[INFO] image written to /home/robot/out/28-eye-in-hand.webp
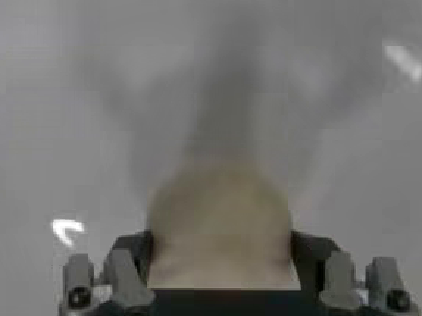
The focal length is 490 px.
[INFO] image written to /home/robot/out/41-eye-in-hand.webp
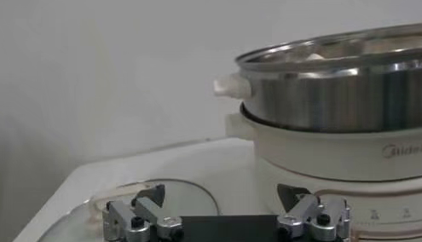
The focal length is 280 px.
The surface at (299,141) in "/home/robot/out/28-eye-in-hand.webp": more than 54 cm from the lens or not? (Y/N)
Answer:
N
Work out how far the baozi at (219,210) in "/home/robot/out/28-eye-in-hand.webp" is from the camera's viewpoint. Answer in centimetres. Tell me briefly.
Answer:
Approximately 23.7 cm.
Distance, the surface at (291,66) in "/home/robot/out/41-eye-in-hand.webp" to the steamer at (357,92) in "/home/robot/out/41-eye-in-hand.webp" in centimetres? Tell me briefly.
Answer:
Best guess: 6.7 cm.
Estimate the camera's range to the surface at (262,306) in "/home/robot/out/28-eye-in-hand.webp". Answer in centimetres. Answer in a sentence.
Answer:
Its depth is about 16.0 cm.
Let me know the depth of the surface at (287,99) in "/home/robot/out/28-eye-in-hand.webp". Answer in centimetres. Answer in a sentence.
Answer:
That's 30.2 cm.
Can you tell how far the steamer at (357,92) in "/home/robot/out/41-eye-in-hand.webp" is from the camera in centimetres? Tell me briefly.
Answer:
Maybe 26.1 cm.
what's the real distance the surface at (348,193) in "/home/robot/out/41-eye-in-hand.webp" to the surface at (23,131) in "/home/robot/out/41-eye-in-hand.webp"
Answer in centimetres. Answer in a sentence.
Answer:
I get 73.2 cm.
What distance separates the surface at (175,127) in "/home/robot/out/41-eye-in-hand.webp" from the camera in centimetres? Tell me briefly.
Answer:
About 71.8 cm.
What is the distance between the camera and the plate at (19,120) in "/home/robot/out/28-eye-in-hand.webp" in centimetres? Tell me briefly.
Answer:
About 28.3 cm from the camera.
